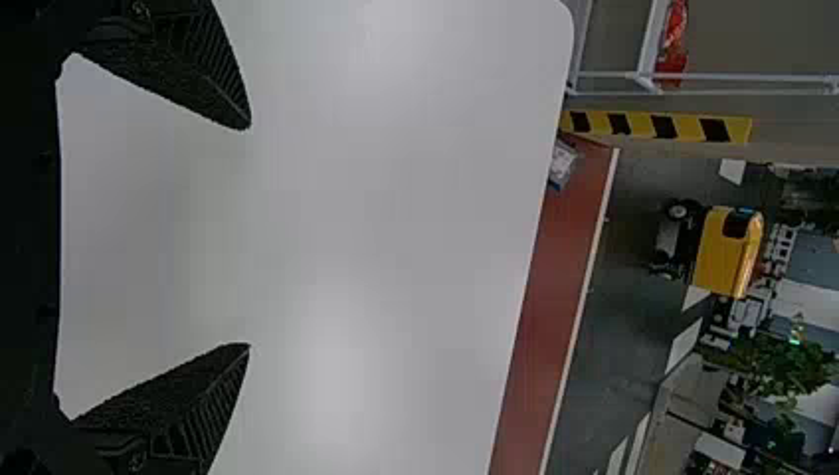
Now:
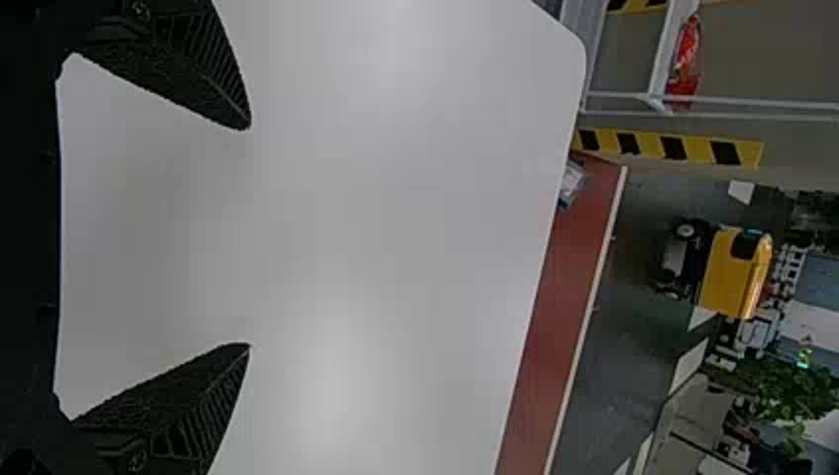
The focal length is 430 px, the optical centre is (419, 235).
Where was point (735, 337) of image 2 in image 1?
[728, 316]
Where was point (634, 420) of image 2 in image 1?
[630, 401]
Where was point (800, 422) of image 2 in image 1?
[792, 397]
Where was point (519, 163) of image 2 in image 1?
[508, 132]
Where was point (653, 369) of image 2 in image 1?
[649, 350]
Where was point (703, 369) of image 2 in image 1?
[698, 348]
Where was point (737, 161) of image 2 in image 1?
[726, 138]
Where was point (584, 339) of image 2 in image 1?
[580, 322]
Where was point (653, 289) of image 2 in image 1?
[647, 271]
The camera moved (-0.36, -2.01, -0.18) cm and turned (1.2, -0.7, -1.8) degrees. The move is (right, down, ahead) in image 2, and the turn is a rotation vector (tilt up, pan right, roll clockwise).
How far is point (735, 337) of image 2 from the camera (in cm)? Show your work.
Same point in image 1: (728, 316)
Lens distortion: small
With the camera's turn undone = (728, 316) rotated by (-1.2, 0.7, 1.8) degrees = (735, 336)
Disparity in y = 336 - 337 = -1 px, too small to triangulate
Depth by eye: about 739.1 cm
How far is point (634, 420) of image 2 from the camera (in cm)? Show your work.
Same point in image 1: (630, 401)
Lens distortion: small
With the camera's turn undone = (630, 401) rotated by (-1.2, 0.7, 1.8) degrees = (633, 419)
Disparity in x = 633 - 634 = -1 px, too small to triangulate
Depth by eye: about 460.8 cm
